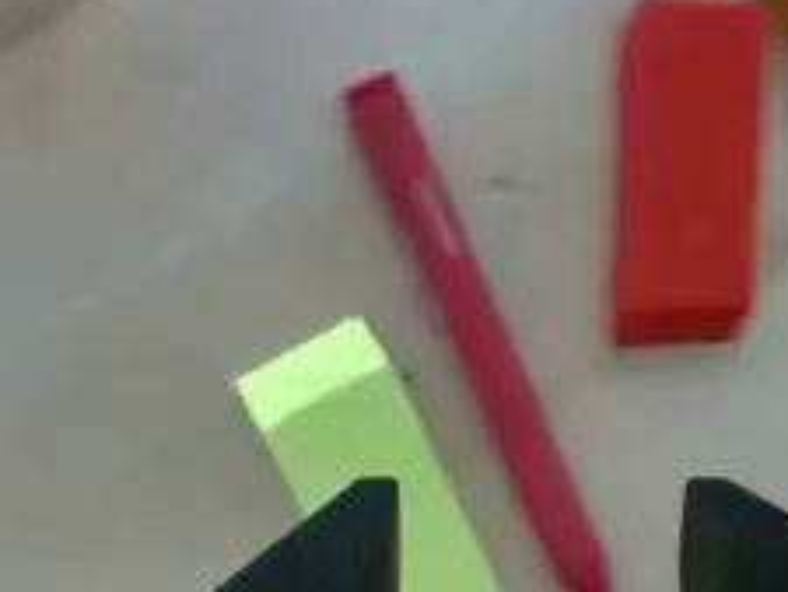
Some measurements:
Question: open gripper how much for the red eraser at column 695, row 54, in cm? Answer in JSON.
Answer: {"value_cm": 2.1}

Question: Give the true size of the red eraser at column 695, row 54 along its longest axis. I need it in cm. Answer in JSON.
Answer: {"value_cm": 4.9}

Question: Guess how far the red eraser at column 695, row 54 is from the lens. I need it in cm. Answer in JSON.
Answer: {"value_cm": 16.2}

